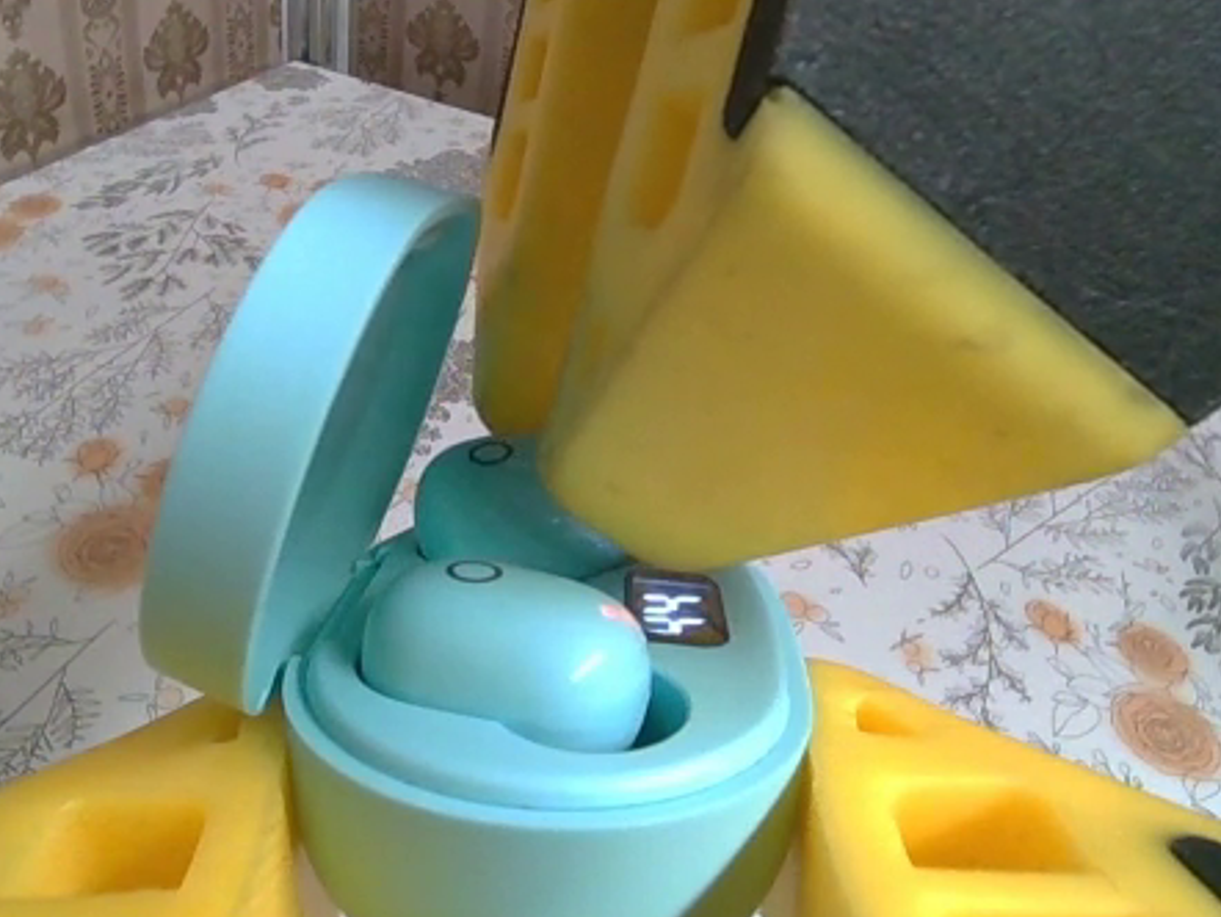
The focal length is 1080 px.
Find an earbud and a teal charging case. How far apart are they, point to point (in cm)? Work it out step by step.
Earbud: pixel (523, 650), depth ≈ 7.2 cm
Teal charging case: pixel (509, 865), depth ≈ 6.4 cm
Gap across the image ≈ 1.1 cm
Depth gap = 7.2 - 6.4 = 0.8 cm
Straight-line distance = √(gap across the image² + depth gap²) = √(1.1² + 0.8²) = 1.4 cm
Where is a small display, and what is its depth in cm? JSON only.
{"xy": [675, 609], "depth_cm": 8.9}
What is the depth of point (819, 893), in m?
0.071
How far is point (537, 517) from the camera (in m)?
0.092
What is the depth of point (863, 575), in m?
0.445
